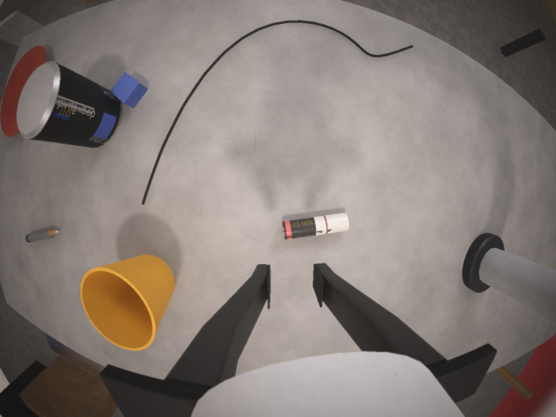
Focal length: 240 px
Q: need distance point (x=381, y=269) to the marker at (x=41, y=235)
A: approx 46.9 cm
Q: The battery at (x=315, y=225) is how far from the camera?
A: It's roughly 22.3 cm from the lens.
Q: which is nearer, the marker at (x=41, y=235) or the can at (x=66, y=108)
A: The can.
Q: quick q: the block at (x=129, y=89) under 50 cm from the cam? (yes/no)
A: yes
